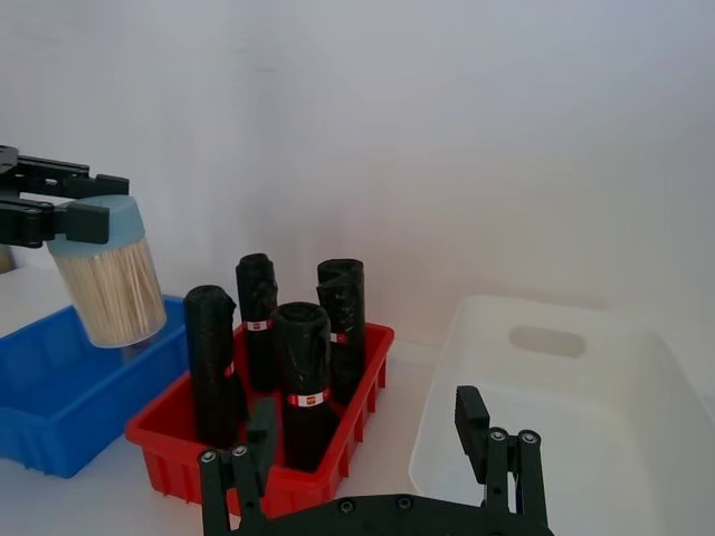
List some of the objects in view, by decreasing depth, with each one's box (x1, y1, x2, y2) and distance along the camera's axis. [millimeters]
1. blue plastic basket: [0, 297, 188, 478]; 500 mm
2. black bag roll: [236, 253, 278, 392]; 453 mm
3. black bag roll: [317, 259, 366, 405]; 426 mm
4. white plastic bin: [410, 296, 715, 536]; 414 mm
5. black bag roll: [183, 286, 248, 449]; 396 mm
6. red plastic basket: [125, 324, 394, 518]; 389 mm
7. black bag roll: [273, 303, 339, 472]; 336 mm

